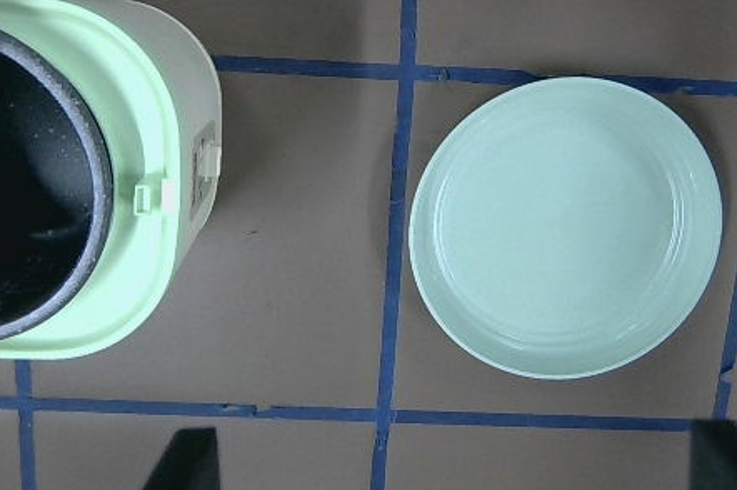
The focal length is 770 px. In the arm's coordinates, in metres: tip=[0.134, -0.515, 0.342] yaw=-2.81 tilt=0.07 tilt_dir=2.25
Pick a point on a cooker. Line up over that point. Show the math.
Cooker: at (170, 144)
Where the gripper would land: (399, 166)
Offset right in the image ~ -0.101 m
Offset up in the image ~ 0.041 m
Image right, in the arm's axes = (cos(yaw), sin(yaw)) = (cos(-2.81), sin(-2.81)) = (-0.946, -0.326)
Image up, in the arm's axes = (-sin(yaw), cos(yaw)) = (0.326, -0.946)
Move = offset right * image right + offset up * image up = -0.101 * (-0.946, -0.326) + 0.041 * (0.326, -0.946) = (0.109, -0.006) m
Goal = tip + move = (0.134, -0.515) + (0.109, -0.006) = (0.243, -0.521) m
Length of the move = sqrt(0.109**2 + (-0.006)**2) = 0.109 m
Lined up to begin with (within 0.02 m)? 0.109 >= 0.02, so no
